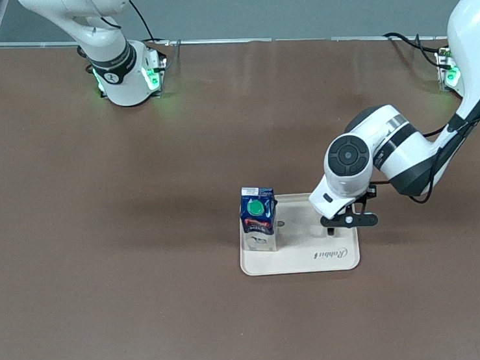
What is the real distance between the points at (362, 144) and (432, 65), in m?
0.789
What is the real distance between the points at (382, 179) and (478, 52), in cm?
56.3
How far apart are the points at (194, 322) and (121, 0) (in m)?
0.762
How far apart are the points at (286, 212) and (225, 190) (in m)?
0.181
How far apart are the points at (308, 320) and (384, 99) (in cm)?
69.1
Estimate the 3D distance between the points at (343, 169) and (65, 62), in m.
1.121
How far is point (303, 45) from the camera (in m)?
1.339
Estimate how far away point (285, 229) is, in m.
1.137
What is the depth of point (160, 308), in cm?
107.1
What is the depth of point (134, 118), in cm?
127.5
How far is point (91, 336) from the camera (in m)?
1.049
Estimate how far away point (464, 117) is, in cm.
67.8
